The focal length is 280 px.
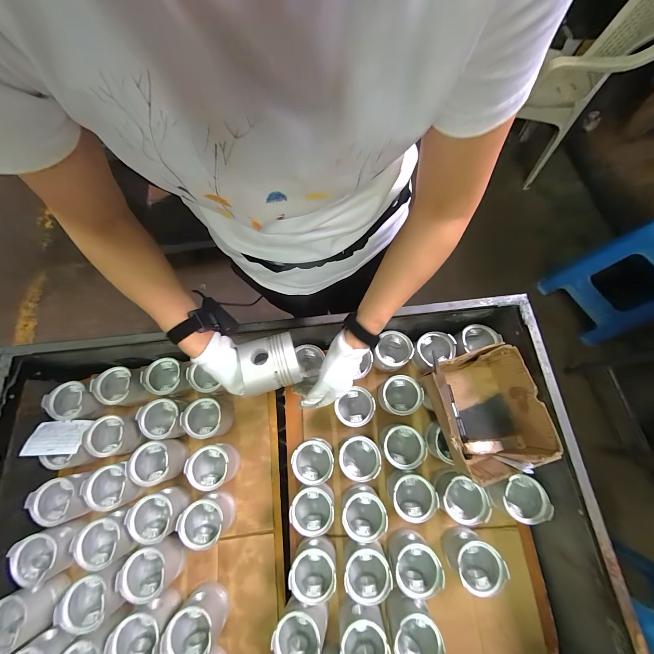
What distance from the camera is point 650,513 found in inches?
40.31

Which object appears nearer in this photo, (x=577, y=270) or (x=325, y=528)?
(x=325, y=528)

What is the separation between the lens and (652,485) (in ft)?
3.32

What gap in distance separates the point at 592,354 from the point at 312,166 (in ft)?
4.75

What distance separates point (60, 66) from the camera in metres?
0.16

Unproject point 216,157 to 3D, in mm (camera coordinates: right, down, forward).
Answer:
(-83, -128, 208)

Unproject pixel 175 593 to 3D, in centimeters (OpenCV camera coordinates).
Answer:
(-30.2, 53.2, 55.0)

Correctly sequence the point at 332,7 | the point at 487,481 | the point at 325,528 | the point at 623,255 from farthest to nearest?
the point at 623,255
the point at 325,528
the point at 487,481
the point at 332,7

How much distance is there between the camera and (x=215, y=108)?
177 millimetres

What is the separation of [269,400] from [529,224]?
178.3 cm

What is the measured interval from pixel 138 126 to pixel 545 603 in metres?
0.96

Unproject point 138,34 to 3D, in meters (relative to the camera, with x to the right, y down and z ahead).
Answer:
(-0.096, -0.149, 0.141)

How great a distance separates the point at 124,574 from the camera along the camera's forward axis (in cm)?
50.8

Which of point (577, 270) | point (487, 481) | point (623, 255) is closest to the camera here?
point (487, 481)

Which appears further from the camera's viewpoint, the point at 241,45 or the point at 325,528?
the point at 325,528

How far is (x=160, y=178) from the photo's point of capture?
24.2cm

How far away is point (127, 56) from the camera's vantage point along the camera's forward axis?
0.488ft

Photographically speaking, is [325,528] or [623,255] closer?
[325,528]

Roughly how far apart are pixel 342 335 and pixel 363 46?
0.31 metres

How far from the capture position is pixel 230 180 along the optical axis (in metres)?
0.23

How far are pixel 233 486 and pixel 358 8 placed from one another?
2.455 ft

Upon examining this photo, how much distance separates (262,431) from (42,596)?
18.98 inches

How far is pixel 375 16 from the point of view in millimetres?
147
